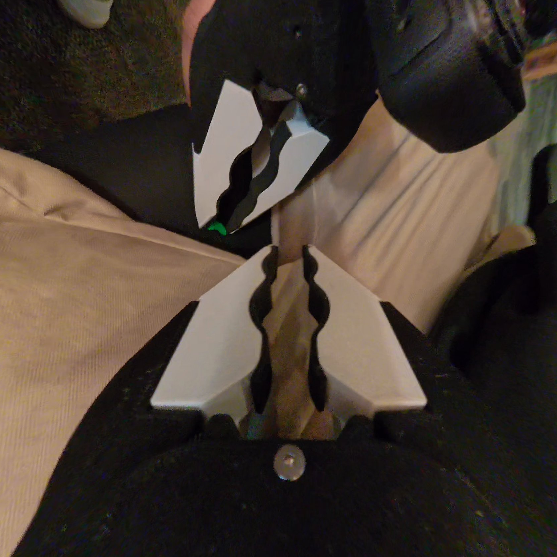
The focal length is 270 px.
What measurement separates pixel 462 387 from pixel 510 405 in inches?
3.76

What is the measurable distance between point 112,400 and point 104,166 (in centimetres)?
18.2

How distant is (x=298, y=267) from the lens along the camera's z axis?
0.19 metres

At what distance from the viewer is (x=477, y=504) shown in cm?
4.3

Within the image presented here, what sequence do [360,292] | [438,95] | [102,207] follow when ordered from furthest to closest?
[102,207] > [360,292] > [438,95]

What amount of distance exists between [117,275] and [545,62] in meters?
2.86

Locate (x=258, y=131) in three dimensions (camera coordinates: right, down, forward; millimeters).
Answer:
(-10, -79, 145)

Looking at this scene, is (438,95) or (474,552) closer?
(474,552)

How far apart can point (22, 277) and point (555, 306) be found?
268mm

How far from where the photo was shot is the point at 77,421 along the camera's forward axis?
0.360 ft

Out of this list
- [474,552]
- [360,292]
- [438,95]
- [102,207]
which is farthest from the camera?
[102,207]

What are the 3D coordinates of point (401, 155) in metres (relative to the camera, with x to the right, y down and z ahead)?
(0.095, -0.094, 0.200)

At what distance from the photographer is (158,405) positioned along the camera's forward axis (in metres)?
0.07

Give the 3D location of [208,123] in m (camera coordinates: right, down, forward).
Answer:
(-0.034, -0.078, 0.138)

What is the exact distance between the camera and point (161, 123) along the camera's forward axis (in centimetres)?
21.6

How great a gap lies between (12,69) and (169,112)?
0.50 metres

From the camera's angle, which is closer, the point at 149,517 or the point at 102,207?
the point at 149,517

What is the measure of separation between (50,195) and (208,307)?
0.429 ft

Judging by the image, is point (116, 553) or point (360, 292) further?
point (360, 292)

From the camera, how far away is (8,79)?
1.593 feet

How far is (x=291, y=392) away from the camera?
14.6 cm

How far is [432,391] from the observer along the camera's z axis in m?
0.07

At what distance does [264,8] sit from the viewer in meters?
0.10
